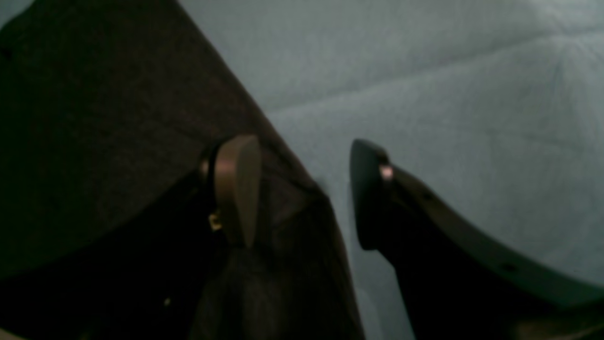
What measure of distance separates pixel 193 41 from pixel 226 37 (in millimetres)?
20

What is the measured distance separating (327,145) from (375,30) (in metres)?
0.074

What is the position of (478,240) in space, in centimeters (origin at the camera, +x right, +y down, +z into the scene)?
(4.1, 1.6, 6.0)

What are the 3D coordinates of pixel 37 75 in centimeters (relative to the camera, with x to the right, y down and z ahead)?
(-15.8, -5.6, 15.2)

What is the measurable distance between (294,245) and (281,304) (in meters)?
0.028

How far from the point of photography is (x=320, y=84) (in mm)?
147

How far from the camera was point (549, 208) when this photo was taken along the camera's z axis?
0.138m

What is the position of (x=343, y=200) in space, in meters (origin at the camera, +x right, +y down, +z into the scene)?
(0.022, 0.016, 0.138)

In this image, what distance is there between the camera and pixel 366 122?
14.5 cm

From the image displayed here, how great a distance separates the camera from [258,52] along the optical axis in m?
0.150

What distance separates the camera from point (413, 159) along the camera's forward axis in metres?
0.142

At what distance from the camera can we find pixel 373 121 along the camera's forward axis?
145 mm

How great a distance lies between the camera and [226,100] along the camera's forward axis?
0.149 m

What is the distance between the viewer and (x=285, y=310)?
122mm

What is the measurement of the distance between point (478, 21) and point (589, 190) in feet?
0.367

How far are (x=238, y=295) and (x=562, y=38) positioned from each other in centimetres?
22.9

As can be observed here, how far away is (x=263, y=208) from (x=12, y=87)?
0.172m

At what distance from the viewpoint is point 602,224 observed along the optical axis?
136mm
